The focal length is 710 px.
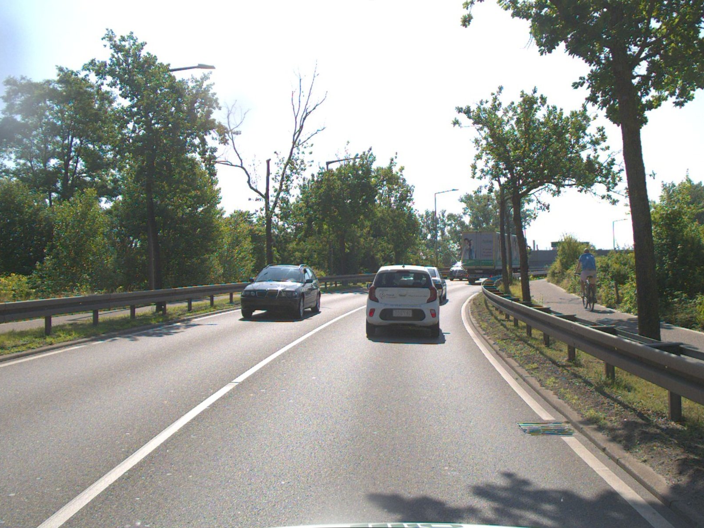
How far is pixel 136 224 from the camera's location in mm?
33760

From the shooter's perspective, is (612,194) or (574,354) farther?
(612,194)

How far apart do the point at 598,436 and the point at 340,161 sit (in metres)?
40.1

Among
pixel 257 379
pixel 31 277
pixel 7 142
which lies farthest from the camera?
pixel 7 142

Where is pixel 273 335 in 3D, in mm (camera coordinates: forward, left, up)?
(15205, 1670, -1449)

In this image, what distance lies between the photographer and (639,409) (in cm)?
661

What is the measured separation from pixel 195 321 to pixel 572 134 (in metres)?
10.6

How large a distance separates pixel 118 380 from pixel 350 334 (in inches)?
275

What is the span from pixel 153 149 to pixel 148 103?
2197 millimetres

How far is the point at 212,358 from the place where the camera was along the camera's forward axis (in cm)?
1155

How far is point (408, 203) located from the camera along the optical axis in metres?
67.7

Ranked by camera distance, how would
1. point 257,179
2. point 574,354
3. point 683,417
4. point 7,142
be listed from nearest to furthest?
point 683,417 < point 574,354 < point 257,179 < point 7,142

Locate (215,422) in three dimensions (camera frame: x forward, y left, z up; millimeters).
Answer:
(6860, 1312, -1449)

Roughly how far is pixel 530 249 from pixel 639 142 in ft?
36.9

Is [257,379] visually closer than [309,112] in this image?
Yes

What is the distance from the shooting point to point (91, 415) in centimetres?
716

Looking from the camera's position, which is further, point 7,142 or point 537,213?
point 7,142

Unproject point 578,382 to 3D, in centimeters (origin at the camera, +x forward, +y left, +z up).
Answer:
(824, -264, -132)

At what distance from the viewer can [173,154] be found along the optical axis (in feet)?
69.9

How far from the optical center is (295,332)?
15676 millimetres

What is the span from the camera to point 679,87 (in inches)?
396

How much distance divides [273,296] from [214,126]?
590 centimetres

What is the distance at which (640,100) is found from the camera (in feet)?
33.0
